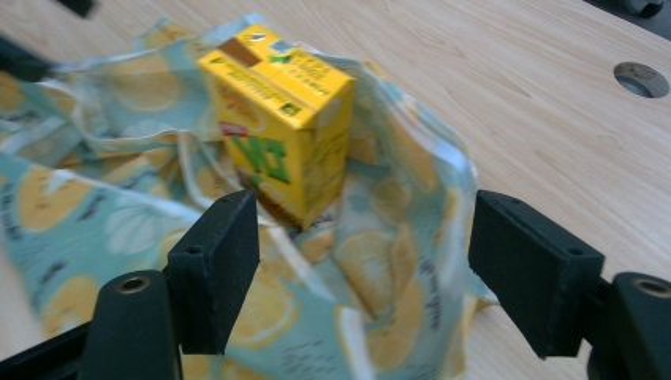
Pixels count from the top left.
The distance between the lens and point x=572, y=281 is 66 mm.
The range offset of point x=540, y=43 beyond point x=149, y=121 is 115 mm.
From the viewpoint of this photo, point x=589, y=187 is 260 mm away.
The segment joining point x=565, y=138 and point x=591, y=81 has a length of 86 mm.
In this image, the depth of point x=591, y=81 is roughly 321 mm.
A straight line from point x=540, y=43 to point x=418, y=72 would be 141 mm long.
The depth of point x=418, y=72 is 318 mm.
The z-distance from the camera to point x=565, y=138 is 284 mm.
